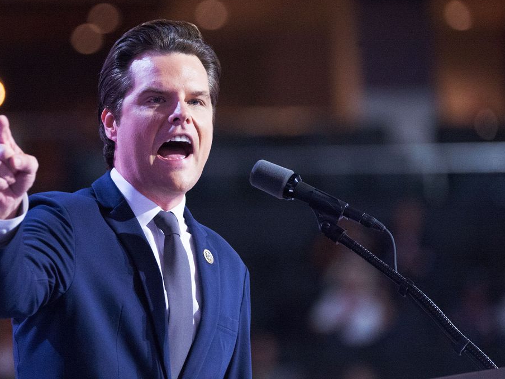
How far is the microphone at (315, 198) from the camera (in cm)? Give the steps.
Edge pixels: (250, 175), (384, 225)
Real span parallel to the image plane ≈ 17.5 cm
Span in pixels = √((384 − 250)² + (225 − 175)²) = 143 px
Focal length ≈ 5800 px
Distance = focal length × real span ÷ span in pixels = 5800 × 17.5 ÷ 143 = 709.8 cm
